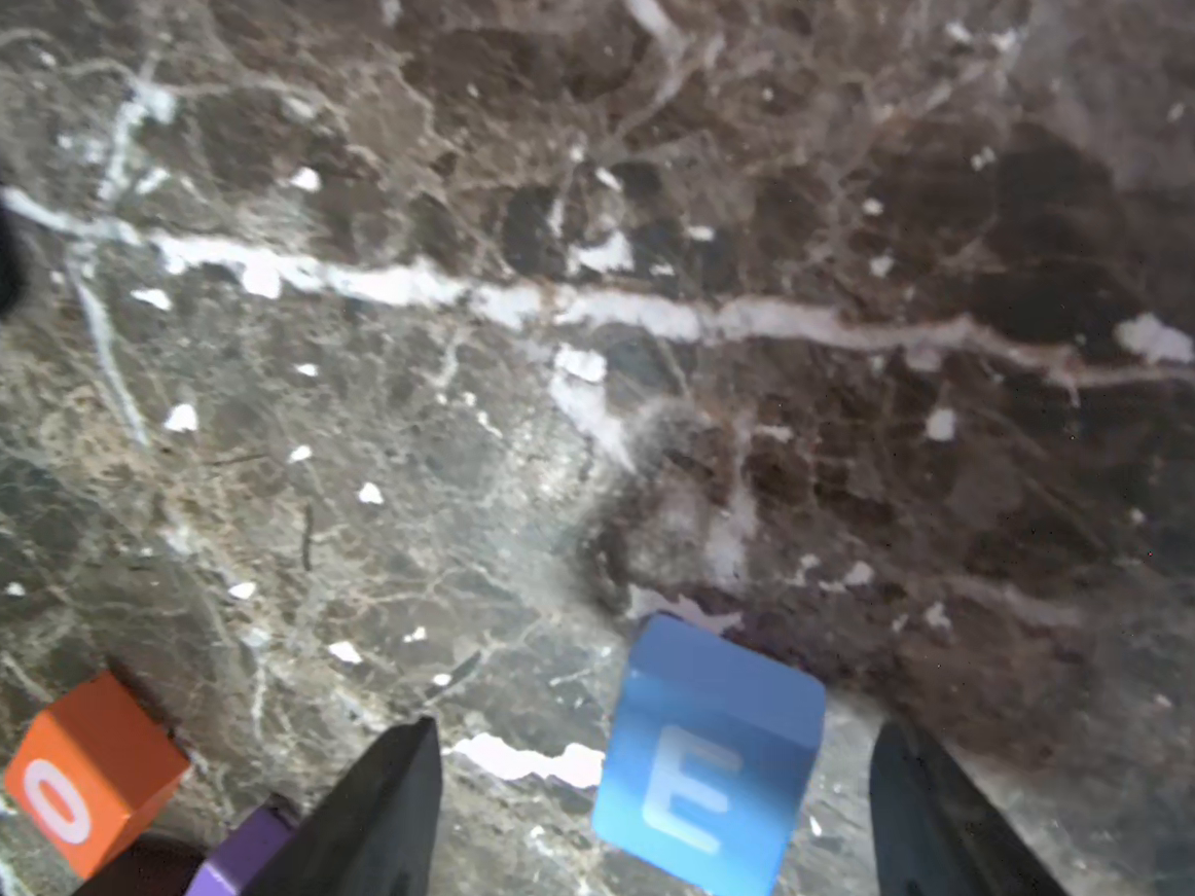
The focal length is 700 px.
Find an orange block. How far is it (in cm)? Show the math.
Pixel: (96, 772)
Opposite edges: (42, 713), (144, 830)
Apparent size = sqrt((144 - 42)**2 + (830 - 713)**2) = 155 px
Real size ~ 3.2 cm
Depth = focal length * real size / apparent size = 700 * 3.2 / 155 = 14.5 cm
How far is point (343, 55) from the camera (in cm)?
11.3
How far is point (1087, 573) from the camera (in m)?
0.094
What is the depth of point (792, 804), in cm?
9.1
